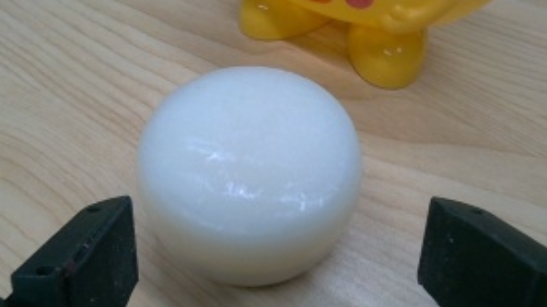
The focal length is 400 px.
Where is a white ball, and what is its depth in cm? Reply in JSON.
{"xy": [250, 148], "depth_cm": 10.8}
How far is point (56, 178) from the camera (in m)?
0.150
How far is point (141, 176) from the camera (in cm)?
11.2
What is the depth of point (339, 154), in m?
0.109
